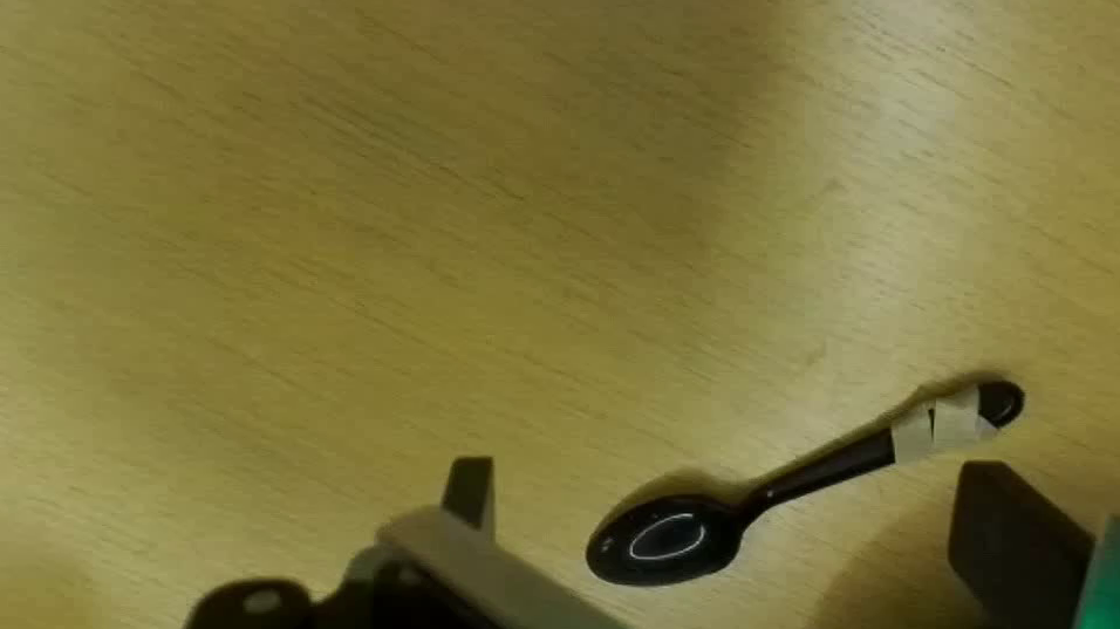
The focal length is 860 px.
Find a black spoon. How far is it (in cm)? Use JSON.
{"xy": [807, 481], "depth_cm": 28.9}
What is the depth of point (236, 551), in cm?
31.7
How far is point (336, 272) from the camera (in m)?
0.280
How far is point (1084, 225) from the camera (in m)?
0.261
